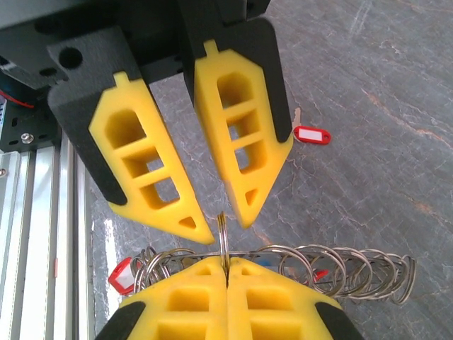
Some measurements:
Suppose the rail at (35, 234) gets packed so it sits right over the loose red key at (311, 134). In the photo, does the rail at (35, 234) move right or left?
right
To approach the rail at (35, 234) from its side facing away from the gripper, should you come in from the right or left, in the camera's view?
left
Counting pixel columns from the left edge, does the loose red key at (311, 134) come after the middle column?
yes
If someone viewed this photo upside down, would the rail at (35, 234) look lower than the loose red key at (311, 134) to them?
no
